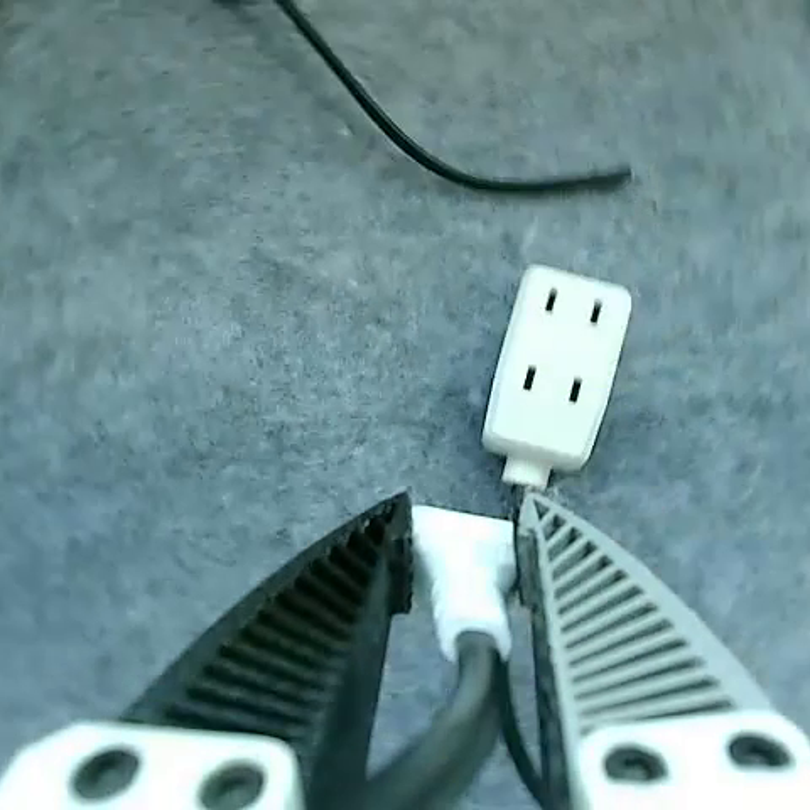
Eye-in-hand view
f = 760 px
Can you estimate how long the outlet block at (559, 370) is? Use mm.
58 millimetres
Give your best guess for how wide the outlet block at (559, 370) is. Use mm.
30 millimetres
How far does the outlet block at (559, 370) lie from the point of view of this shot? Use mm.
196 millimetres
